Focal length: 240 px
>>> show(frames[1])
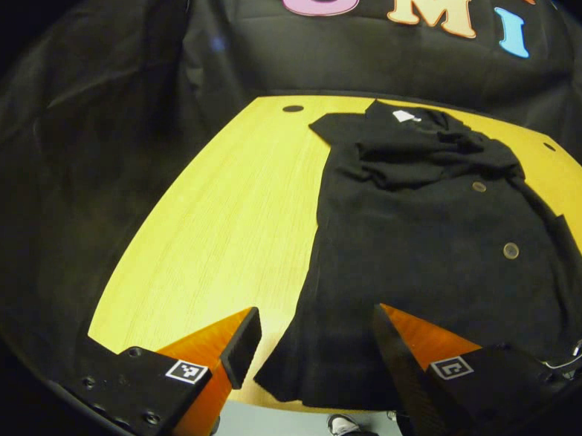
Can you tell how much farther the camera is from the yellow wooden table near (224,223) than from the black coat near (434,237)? roughly 51 mm
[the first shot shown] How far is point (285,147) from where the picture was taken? roughly 379 mm
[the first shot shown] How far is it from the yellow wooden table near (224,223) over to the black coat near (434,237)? roughly 230 mm
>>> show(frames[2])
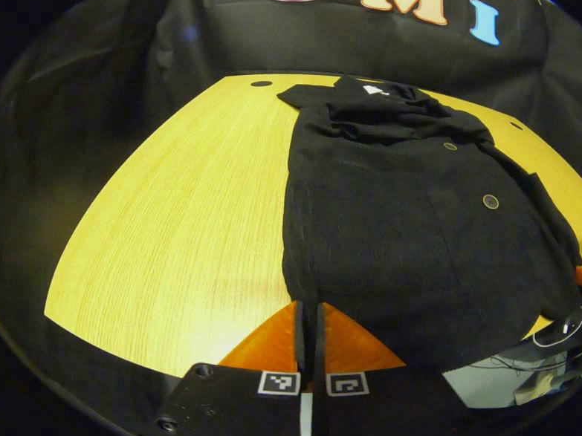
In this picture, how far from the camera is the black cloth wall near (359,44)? roughly 584 mm
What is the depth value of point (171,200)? roughly 210 mm
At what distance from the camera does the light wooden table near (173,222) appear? roughly 191 mm
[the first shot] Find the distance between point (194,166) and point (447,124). roughly 516 mm
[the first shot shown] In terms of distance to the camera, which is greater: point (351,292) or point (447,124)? point (447,124)
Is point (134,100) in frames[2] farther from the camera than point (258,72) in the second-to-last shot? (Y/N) N
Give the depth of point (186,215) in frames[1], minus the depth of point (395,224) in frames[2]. 98 mm
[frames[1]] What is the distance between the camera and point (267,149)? roughly 379 mm
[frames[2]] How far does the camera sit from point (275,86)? roughly 475 mm
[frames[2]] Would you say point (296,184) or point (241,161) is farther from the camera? point (241,161)
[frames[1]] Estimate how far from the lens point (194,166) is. roughly 363 mm
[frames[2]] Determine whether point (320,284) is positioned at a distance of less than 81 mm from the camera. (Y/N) N
